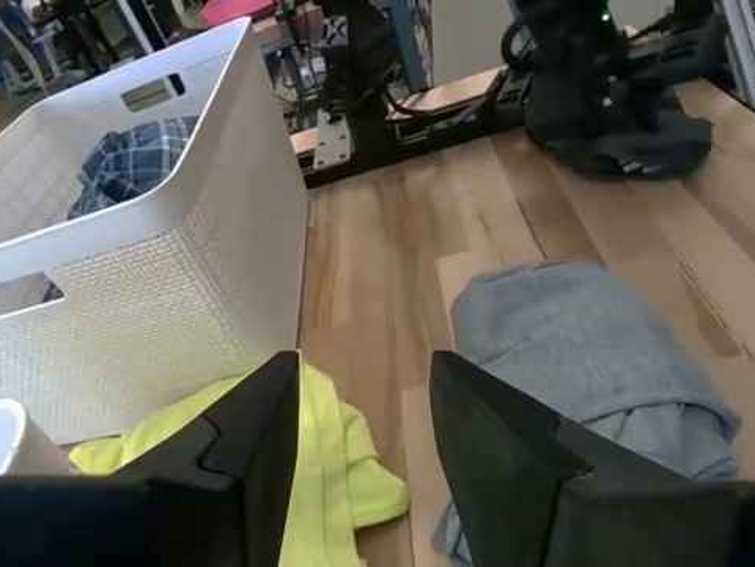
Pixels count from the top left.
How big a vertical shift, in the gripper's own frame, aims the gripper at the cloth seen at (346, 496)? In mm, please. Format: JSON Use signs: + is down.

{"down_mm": 173}

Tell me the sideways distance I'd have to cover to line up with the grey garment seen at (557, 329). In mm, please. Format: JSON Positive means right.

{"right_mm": 139}

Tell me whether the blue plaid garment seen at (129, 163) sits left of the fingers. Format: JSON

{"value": true}

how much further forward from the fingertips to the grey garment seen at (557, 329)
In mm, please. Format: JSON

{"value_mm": 203}

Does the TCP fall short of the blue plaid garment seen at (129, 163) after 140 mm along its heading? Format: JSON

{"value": true}

